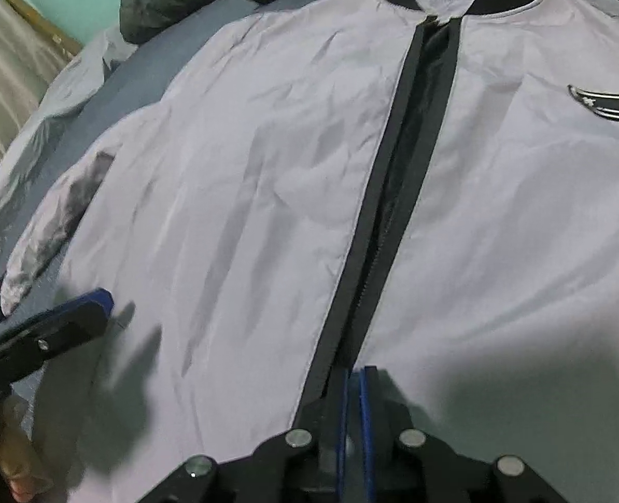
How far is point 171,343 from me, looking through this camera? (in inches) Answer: About 5.8 inches
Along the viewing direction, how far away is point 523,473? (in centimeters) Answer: About 4.7 centimeters
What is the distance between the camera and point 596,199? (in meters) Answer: About 0.090 meters
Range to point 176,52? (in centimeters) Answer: About 54.6 centimeters
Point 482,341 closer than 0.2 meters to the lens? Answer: Yes
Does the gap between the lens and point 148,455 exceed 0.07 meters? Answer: Yes
